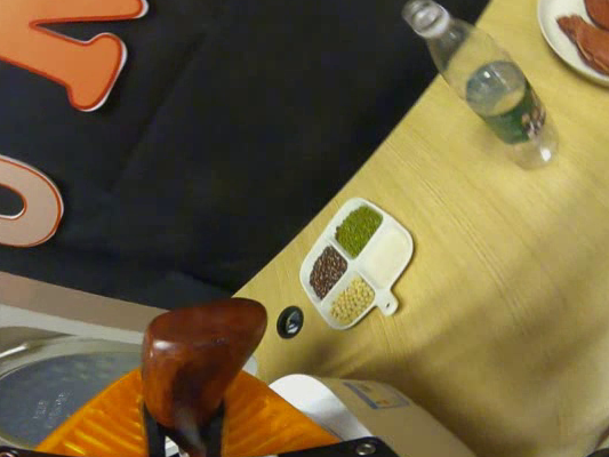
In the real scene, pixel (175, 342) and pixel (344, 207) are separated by 48 centimeters, point to point.
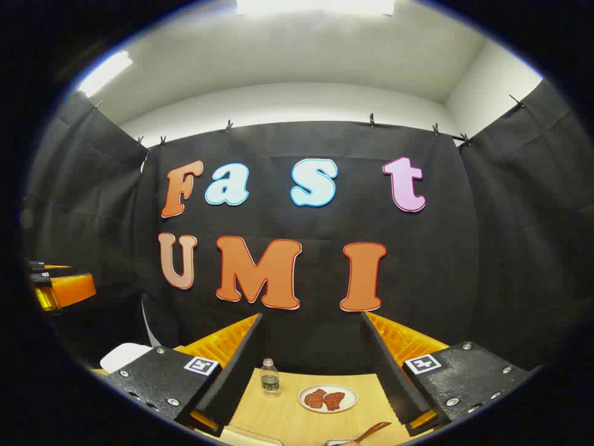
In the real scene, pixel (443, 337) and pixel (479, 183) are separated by 84 centimeters, point to point.
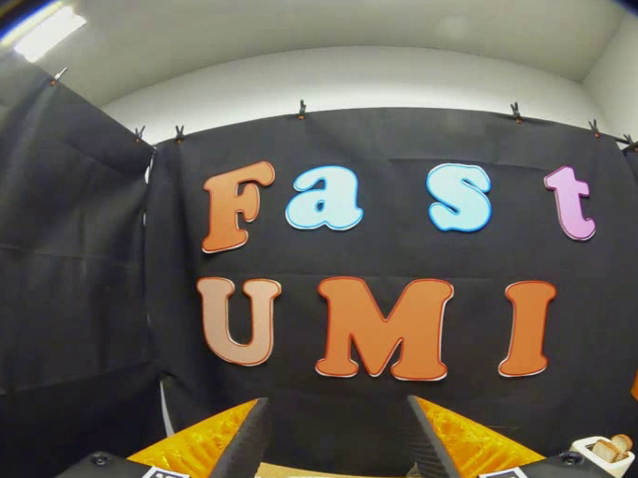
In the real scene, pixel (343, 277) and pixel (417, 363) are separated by 33 centimeters, point to point.
